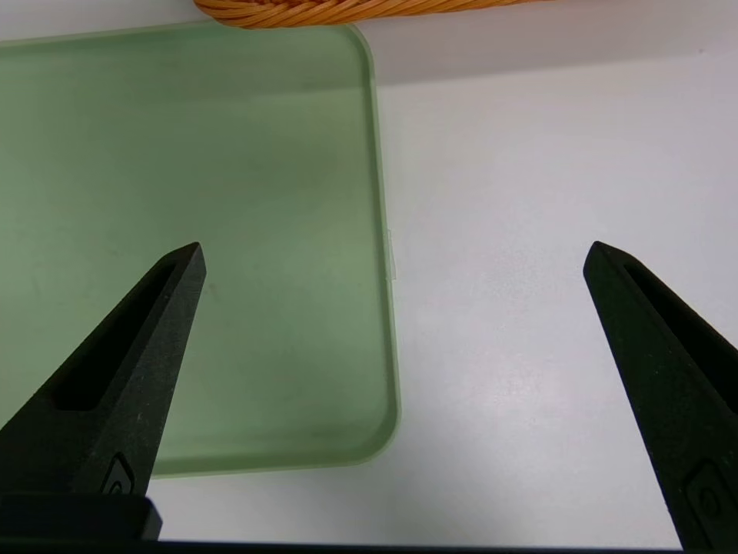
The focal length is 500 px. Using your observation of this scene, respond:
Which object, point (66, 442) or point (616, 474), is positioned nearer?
point (66, 442)

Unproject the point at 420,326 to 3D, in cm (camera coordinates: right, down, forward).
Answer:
(3.1, 3.1, 31.2)

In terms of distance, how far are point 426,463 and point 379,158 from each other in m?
0.194

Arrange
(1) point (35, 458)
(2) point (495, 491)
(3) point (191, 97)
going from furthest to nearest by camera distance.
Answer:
(2) point (495, 491) → (3) point (191, 97) → (1) point (35, 458)

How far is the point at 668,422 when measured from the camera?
0.088m

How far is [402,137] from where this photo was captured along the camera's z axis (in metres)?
0.303

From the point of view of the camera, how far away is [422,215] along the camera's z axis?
0.307 meters

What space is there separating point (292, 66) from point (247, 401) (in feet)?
0.679

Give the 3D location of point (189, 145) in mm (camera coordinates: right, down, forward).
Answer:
(-109, -80, 298)

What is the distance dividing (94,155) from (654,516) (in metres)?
0.419

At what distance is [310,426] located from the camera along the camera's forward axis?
1.032ft

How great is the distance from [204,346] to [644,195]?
0.286 metres

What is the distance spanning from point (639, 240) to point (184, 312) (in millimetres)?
293

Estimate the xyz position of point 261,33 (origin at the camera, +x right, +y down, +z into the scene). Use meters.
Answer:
(-0.064, -0.144, 0.292)

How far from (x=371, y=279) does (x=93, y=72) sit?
209mm

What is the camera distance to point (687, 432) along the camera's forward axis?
0.271ft

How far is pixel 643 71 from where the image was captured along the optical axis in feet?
0.993

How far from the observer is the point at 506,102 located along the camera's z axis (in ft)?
0.993

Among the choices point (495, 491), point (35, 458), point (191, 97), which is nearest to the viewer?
point (35, 458)

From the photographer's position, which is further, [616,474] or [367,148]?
[616,474]

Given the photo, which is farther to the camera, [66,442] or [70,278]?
[70,278]

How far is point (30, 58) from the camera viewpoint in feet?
0.951

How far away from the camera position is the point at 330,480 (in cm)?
31.9
